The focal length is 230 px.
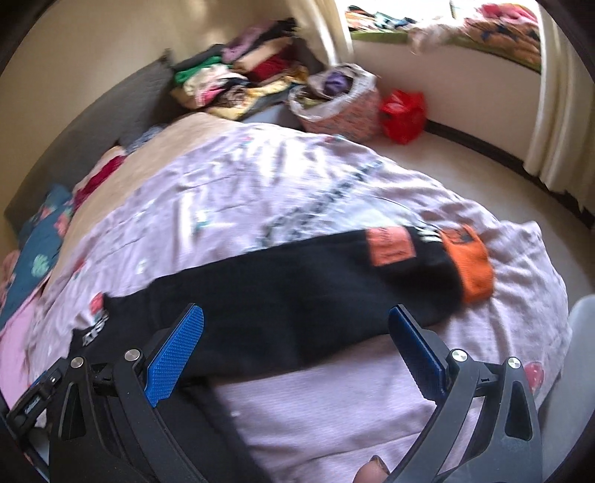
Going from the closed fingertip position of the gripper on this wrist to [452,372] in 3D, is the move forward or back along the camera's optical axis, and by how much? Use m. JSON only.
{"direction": "back", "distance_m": 0.075}

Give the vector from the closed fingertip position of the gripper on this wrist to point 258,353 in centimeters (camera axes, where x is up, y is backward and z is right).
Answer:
(-5.9, -5.2, -3.3)

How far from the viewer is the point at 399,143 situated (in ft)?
3.916

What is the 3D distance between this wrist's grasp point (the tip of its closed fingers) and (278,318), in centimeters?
8.1

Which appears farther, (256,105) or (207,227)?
(256,105)

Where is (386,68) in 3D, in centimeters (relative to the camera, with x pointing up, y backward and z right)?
(112.9, -106.0, 58.6)

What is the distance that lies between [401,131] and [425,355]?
138.3 centimetres

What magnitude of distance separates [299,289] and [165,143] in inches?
43.71

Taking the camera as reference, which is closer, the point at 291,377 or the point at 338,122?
the point at 291,377

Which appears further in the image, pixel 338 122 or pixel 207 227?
pixel 338 122

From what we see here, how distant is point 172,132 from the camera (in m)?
1.049

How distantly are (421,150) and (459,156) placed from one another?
0.241 m

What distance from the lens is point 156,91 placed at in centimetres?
126.4

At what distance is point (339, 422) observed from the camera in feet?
0.433

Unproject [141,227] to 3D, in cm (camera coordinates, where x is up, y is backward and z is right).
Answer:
(3.7, -42.3, -34.2)

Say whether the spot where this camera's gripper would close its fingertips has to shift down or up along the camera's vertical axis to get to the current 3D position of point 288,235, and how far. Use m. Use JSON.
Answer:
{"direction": "up", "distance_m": 0.046}

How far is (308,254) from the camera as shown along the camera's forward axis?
0.239m

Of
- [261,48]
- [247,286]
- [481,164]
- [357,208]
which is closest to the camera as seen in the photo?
[247,286]

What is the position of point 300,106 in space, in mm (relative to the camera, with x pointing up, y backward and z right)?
(822, -1188, 28)

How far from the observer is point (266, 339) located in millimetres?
189

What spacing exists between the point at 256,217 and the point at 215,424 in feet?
0.846

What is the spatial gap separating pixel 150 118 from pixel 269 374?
6.486 ft

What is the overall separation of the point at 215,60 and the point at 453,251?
5.570 ft

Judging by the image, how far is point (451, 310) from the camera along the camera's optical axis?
0.522ft

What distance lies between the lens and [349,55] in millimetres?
1128

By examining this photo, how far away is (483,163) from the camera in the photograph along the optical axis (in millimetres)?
933

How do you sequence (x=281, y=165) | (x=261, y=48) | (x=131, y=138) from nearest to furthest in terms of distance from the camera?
(x=281, y=165) < (x=261, y=48) < (x=131, y=138)
